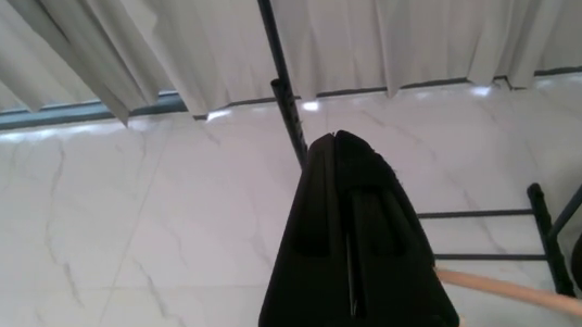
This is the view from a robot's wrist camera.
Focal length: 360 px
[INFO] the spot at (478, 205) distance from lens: 1.24 m.
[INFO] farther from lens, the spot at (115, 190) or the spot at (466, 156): The spot at (115, 190).
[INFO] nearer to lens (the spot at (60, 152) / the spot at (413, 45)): The spot at (413, 45).
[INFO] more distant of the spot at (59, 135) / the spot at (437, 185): The spot at (59, 135).
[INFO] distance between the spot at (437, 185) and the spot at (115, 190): 1.38 m.
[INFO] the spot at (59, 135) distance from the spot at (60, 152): 0.14 m.
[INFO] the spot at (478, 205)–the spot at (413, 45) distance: 0.73 m.
